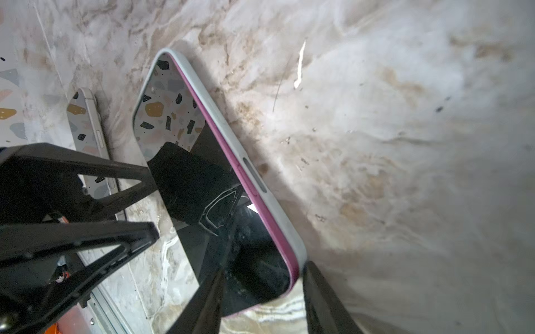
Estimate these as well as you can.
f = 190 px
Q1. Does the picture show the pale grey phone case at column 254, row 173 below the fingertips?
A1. no

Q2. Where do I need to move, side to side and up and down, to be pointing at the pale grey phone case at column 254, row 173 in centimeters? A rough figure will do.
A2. left: 0, up: 4

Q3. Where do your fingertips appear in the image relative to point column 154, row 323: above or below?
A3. above

